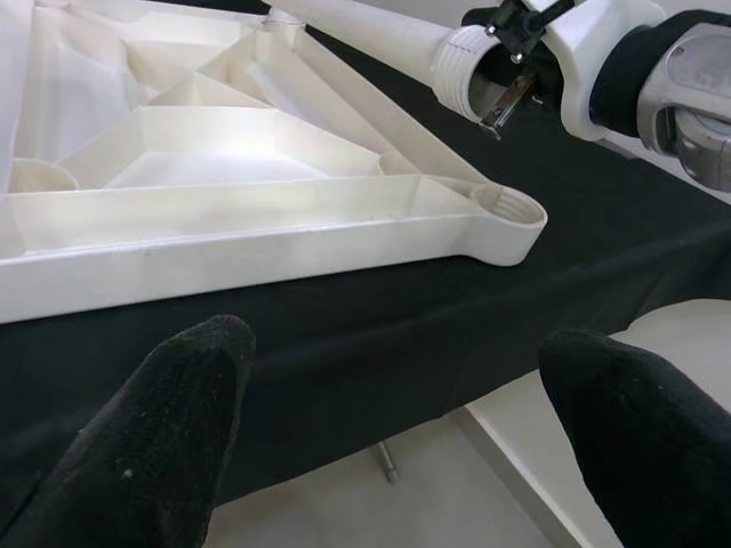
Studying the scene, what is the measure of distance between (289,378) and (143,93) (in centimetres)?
31.1

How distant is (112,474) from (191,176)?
0.971ft

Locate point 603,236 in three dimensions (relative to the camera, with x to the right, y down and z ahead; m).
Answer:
(0.195, -0.033, 0.392)

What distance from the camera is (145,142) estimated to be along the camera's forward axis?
326 mm

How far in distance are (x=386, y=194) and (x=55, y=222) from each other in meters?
0.186

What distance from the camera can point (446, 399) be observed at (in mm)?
312

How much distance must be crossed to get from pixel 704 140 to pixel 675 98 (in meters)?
0.022

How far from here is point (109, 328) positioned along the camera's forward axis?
0.209 m

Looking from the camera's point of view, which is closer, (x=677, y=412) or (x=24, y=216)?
(x=677, y=412)

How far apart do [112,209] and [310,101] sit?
0.271 meters

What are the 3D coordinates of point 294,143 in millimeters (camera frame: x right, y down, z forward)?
(-59, -102, 361)

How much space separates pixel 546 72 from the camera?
24.1 centimetres

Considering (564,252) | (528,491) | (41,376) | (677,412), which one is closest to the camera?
(677,412)

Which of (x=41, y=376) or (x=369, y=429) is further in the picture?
(x=369, y=429)

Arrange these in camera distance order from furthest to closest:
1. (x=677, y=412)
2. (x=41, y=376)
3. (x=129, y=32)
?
1. (x=129, y=32)
2. (x=41, y=376)
3. (x=677, y=412)

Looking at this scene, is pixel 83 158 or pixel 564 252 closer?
pixel 83 158

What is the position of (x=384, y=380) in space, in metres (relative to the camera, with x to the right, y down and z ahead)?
(0.008, 0.059, 0.264)

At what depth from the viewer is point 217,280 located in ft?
0.782

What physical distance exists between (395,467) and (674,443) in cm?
90.9

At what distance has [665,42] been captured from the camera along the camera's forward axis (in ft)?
0.671

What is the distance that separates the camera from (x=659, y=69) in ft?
0.667

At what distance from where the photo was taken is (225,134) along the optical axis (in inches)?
13.77

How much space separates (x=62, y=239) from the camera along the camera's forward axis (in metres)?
0.227
